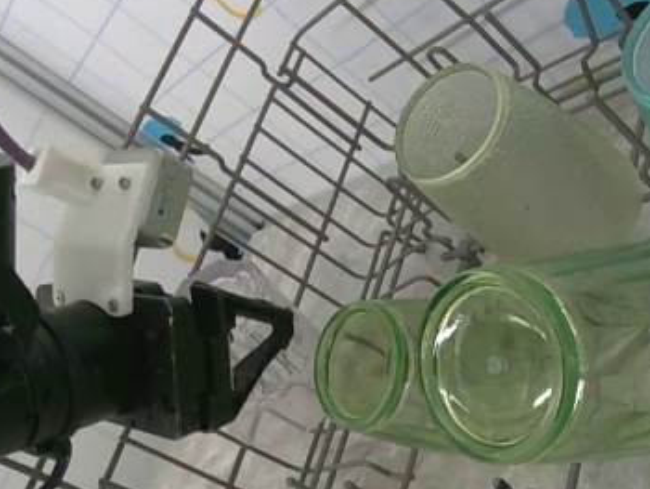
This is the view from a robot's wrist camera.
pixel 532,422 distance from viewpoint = 209mm
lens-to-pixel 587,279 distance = 218mm
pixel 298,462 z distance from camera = 556mm
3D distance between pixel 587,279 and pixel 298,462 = 386mm
